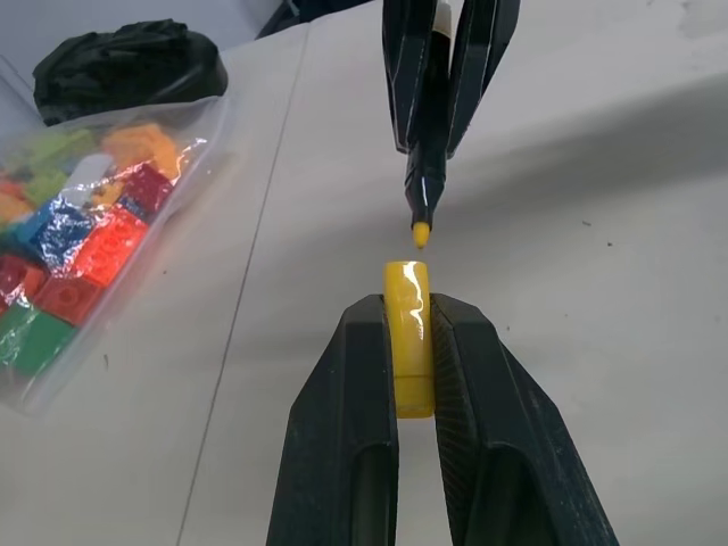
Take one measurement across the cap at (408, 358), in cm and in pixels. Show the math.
True span ≈ 3.3 cm
Endpoints: (405, 260), (411, 417)
Span in pixels = √((411 - 405)² + (417 - 260)²) = 157 px
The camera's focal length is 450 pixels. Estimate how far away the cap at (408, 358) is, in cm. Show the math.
Distance from the camera = focal length · true span / span in pixels = 450 · 3.3 / 157 = 9.5 cm
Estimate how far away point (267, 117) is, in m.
0.439
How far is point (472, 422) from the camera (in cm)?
6.3
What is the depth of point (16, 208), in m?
0.344
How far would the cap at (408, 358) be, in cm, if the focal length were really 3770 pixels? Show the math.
Distance from the camera = focal length · true span / span in pixels = 3770 · 3.3 / 157 = 79.2 cm
